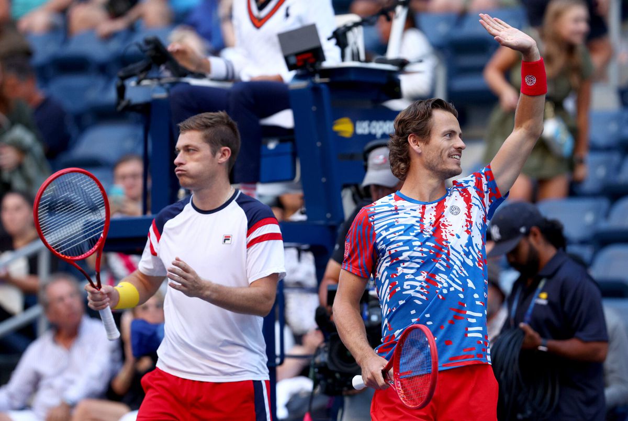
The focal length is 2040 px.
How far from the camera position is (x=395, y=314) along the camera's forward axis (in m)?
7.32

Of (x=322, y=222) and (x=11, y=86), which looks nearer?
(x=322, y=222)

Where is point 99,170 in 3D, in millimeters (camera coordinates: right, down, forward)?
(-2306, -433, 21937)

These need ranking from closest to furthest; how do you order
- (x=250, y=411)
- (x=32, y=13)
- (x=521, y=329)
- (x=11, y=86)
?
1. (x=250, y=411)
2. (x=521, y=329)
3. (x=11, y=86)
4. (x=32, y=13)

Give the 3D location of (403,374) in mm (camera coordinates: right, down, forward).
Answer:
(294, 540, 6742)

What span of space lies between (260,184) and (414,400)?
18.2 feet

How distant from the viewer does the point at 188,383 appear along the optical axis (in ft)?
27.0

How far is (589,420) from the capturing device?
33.6ft

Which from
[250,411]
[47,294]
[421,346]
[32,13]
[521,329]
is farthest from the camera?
[32,13]

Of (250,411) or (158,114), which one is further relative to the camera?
(158,114)

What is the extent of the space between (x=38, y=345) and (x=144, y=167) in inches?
135

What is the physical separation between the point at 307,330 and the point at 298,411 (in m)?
1.78

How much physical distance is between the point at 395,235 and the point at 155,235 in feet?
5.62

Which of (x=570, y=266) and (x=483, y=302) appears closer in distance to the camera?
(x=483, y=302)

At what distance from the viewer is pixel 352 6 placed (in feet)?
72.2

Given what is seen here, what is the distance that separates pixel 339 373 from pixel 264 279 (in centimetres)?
176

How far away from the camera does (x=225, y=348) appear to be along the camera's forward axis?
8281mm

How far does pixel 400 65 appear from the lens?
11773mm

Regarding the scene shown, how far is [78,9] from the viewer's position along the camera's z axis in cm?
2744

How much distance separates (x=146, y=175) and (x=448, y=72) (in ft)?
30.7

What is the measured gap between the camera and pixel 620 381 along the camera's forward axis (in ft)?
40.4

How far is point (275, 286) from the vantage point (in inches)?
326

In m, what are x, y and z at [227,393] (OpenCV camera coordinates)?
(-0.35, 0.74, 8.22)
